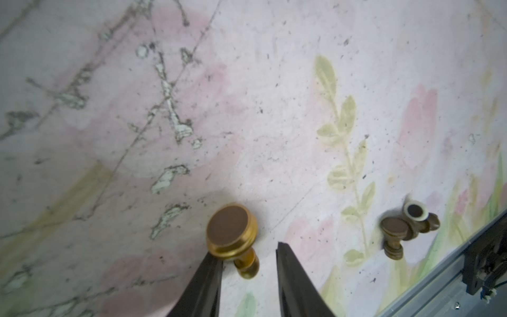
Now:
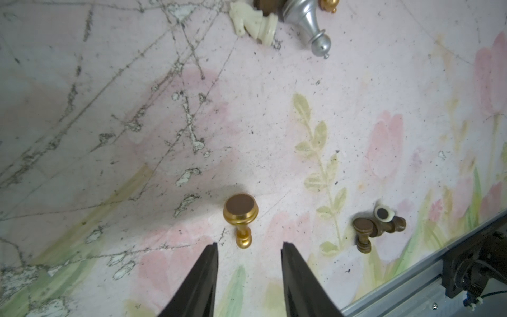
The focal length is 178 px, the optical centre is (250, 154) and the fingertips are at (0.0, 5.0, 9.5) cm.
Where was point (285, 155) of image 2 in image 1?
[305, 143]
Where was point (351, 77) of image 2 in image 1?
[385, 37]
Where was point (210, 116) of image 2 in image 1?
[199, 85]
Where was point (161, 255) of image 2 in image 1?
[134, 295]
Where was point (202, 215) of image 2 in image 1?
[193, 233]
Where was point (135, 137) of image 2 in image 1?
[75, 118]
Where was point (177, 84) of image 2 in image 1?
[143, 32]
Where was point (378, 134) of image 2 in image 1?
[411, 114]
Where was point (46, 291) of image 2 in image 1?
out of view
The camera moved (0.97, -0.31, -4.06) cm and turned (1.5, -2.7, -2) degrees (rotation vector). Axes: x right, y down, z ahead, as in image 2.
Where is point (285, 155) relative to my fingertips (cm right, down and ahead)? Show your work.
In image 1: (305, 143)
Lens distortion: small
With the camera's turn undone = (305, 143) rotated by (-1.5, 2.7, 2) degrees = (315, 150)
Parallax in x = 315 − 285 = 30 px
Pixels from centre = 315 − 250 = 65 px
Depth = (focal length × move right − pixels from centre × move ahead) ÷ parallax = (178 × 0.97 − 65 × (-4.06)) ÷ 30 = (172.66 − (-263.9)) ÷ 30 = 436.56 ÷ 30 = 14.6 cm
Right of the camera = (x − centre x) × depth ÷ focal length = (285 − 250) × 14.6 ÷ 178 = 2.9 cm
Down from the camera = (y − centre y) × depth ÷ focal length = (155 − 154) × 14.6 ÷ 178 = 0.1 cm
Offset = (right, down, depth) − fingertips = (2.9, 0.1, 14.6) − (0.0, 5.0, 9.5) = (2.9, -4.9, 5.1) cm
Between the fingers? no
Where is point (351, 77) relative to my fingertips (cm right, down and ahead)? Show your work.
In image 1: (385, 37)
Lens distortion: small
With the camera's turn undone = (385, 37) rotated by (-1.5, 2.7, 2) degrees = (400, 44)
Parallax in x = 400 − 351 = 49 px
Pixels from centre = 400 − 250 = 150 px
Depth = (focal length × move right − pixels from centre × move ahead) ÷ parallax = (178 × 0.97 − 150 × (-4.06)) ÷ 49 = (172.66 − (-609)) ÷ 49 = 781.66 ÷ 49 = 16.0 cm
Right of the camera ≈ 9.1 cm
Down from the camera ≈ -6.5 cm
Offset = (right, down, depth) − fingertips = (9.1, -6.5, 16.0) − (0.0, 5.0, 9.5) = (9.1, -11.5, 6.5) cm
Between the fingers? no
